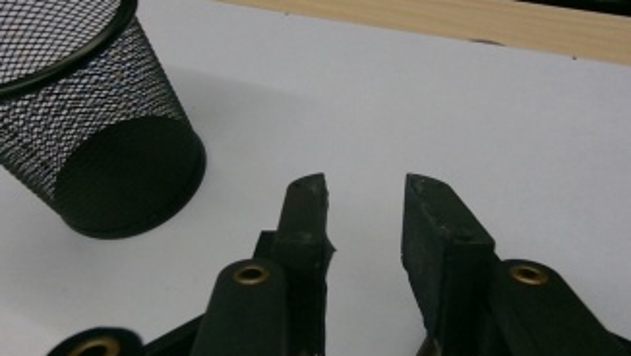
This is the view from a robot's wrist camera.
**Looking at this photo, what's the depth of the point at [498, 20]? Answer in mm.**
316 millimeters

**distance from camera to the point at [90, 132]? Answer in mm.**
168 millimeters

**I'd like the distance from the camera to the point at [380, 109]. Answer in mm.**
250 millimeters

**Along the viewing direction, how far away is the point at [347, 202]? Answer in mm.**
213 millimeters

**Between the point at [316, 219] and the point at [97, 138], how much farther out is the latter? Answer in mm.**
87 millimeters

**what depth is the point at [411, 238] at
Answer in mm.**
97 millimeters

